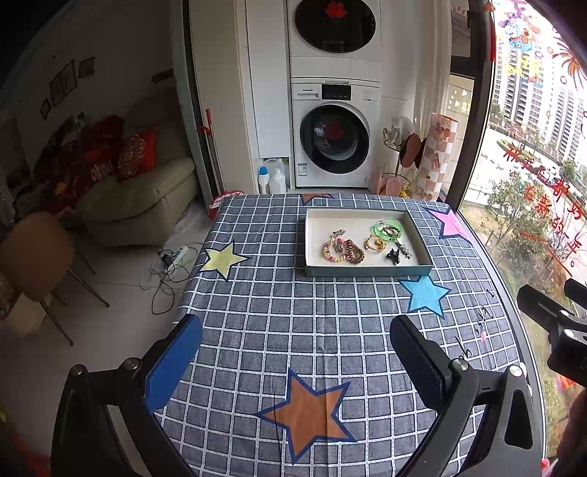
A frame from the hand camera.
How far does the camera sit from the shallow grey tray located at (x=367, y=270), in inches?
17.9 inches

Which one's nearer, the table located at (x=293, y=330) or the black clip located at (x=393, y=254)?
The table

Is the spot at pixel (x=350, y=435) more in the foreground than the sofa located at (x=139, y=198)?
Yes

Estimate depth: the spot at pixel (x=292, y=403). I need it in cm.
29.9 centimeters

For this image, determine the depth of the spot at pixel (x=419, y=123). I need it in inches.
48.5 inches

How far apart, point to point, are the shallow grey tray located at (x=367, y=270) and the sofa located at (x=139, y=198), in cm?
117.2 centimeters

